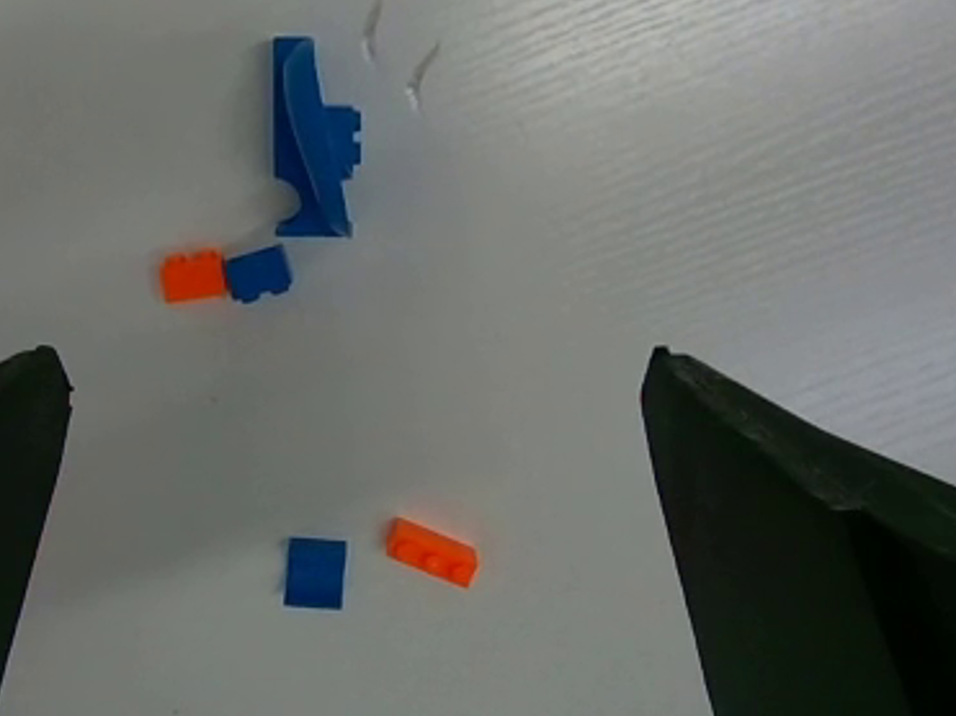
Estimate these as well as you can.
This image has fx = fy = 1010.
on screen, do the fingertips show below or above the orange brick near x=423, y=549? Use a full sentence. The fingertips appear above the orange brick near x=423, y=549 in the camera image.
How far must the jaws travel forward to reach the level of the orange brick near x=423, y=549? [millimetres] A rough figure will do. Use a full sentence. The remaining forward travel before the fingers are even with the orange brick near x=423, y=549 is 31 mm.
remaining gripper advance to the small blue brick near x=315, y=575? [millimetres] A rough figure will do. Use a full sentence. In the gripper's forward direction, the gap from the tips to the small blue brick near x=315, y=575 measures 26 mm.
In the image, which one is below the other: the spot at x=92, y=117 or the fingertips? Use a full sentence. In the image, the fingertips are below the spot at x=92, y=117.
